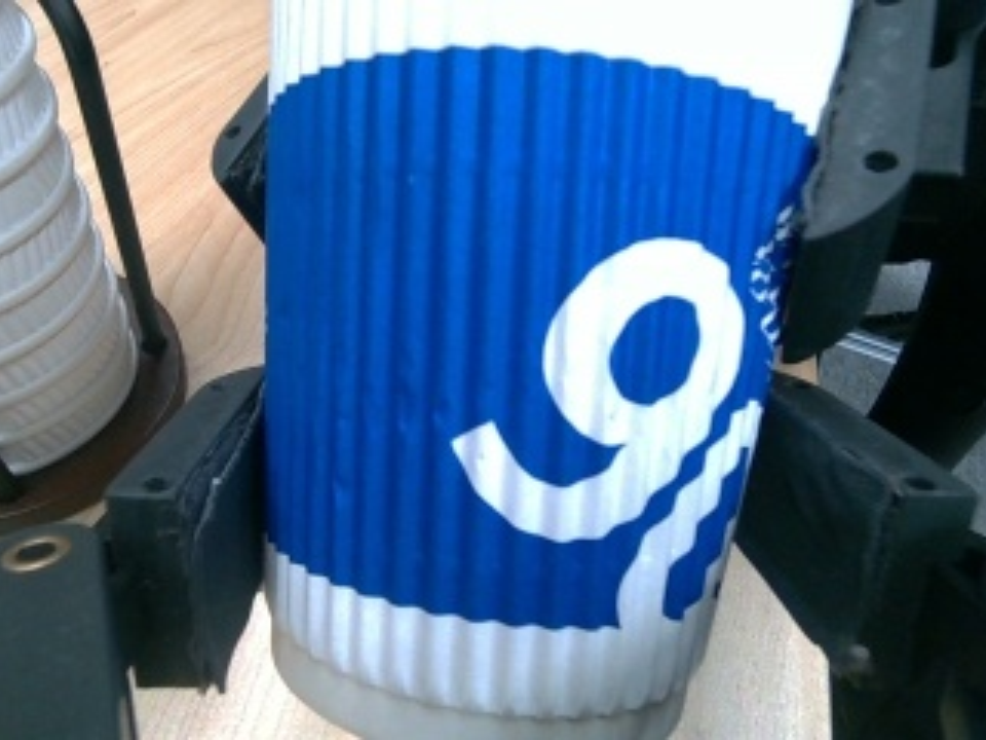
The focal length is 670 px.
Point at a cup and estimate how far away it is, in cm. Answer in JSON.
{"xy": [516, 383], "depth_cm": 6.0}
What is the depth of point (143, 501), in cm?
6.3
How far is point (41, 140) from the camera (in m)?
0.146
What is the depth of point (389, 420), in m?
0.064
